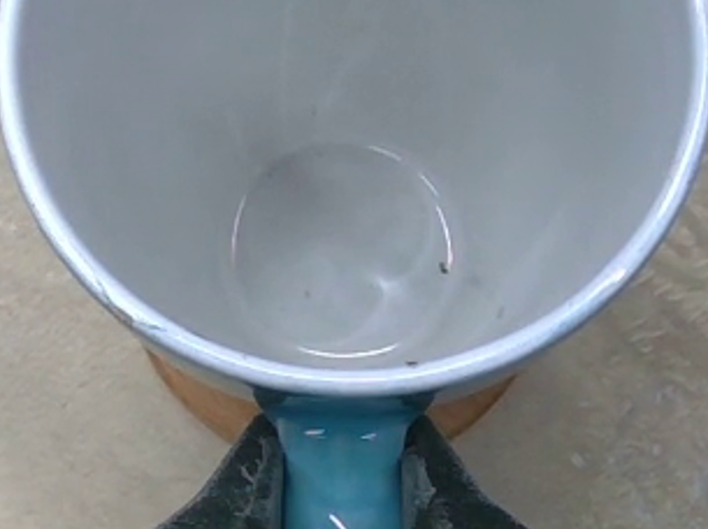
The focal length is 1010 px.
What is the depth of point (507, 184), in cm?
16.6
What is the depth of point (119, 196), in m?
0.135
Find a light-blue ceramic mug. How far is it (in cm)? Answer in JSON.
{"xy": [358, 49], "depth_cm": 16.4}
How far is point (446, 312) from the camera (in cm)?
19.9
